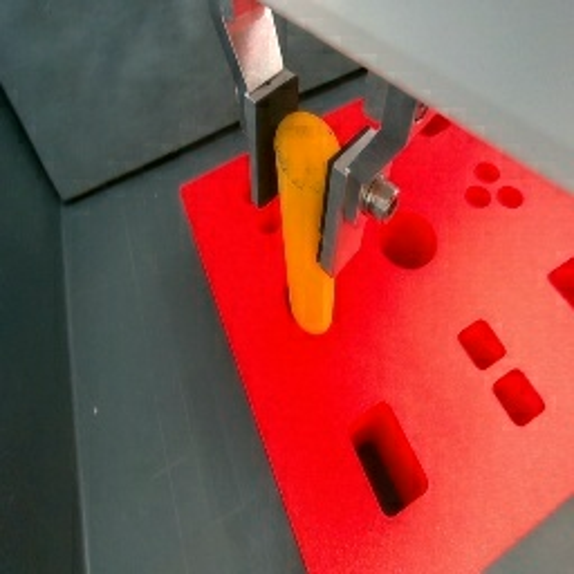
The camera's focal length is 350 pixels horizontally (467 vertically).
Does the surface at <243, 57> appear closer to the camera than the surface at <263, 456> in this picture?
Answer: Yes
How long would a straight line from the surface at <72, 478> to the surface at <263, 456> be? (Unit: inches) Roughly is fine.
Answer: 5
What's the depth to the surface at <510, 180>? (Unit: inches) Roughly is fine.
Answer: 9
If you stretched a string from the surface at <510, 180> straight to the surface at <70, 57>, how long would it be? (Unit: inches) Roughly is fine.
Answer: 14
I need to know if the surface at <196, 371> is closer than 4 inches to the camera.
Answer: No
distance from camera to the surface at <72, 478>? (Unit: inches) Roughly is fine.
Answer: 8
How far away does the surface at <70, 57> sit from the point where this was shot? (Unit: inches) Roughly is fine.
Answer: 12
